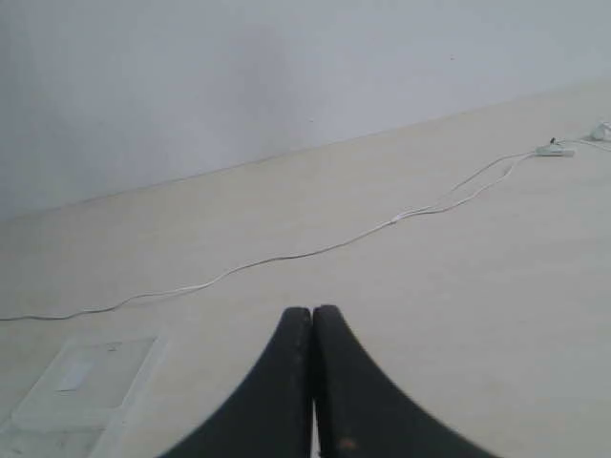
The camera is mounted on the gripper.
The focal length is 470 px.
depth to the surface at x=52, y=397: 43 centimeters.
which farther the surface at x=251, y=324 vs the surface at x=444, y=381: The surface at x=251, y=324.
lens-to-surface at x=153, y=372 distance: 41 centimeters.
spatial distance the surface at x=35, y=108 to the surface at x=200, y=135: 26 centimeters.
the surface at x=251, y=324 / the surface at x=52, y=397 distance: 19 centimeters.
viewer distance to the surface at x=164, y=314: 48 centimeters.
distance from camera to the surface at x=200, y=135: 74 centimeters.
